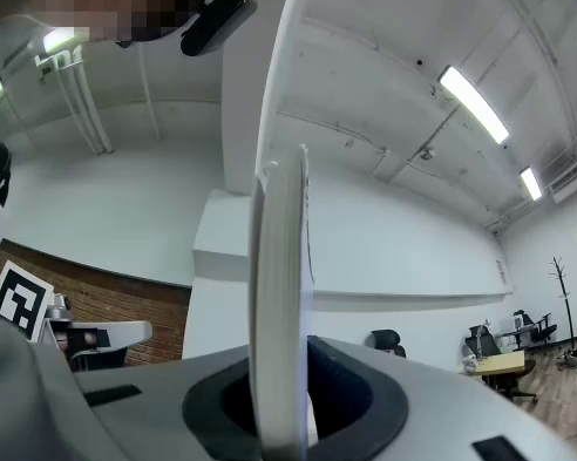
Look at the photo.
Of the notebook located at (x=279, y=291) and the point at (x=195, y=290), which sits deeper in the scene? -> The point at (x=195, y=290)
Measure the point at (x=443, y=200) to the notebook located at (x=279, y=291), straight line. -> 3.67 metres
I need to know which is nearer the camera, the point at (x=181, y=144) or the point at (x=154, y=196). -> The point at (x=154, y=196)
